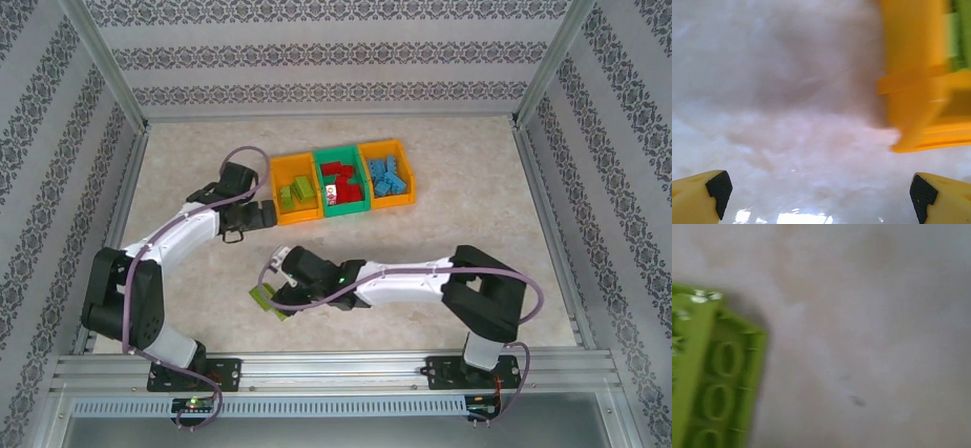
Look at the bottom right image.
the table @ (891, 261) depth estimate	6.5 in
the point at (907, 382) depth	6.0 in
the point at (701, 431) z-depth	4.9 in
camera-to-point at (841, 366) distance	6.0 in
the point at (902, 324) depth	6.2 in
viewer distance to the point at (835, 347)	6.1 in
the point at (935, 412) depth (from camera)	5.9 in
